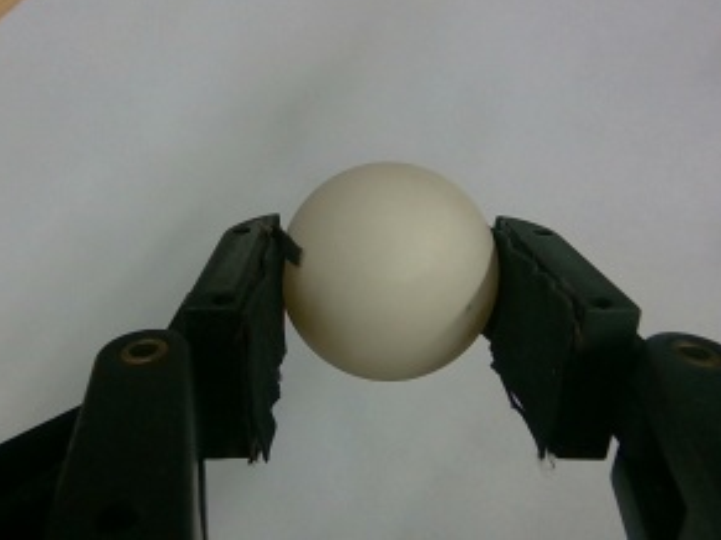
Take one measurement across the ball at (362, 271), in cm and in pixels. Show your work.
True span ~ 3.7 cm
Endpoints: (283, 271), (496, 271)
Span in the image = 496 - 283 = 213 px
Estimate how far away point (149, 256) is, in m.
0.239
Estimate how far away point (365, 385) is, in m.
0.225
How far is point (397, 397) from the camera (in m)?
0.224
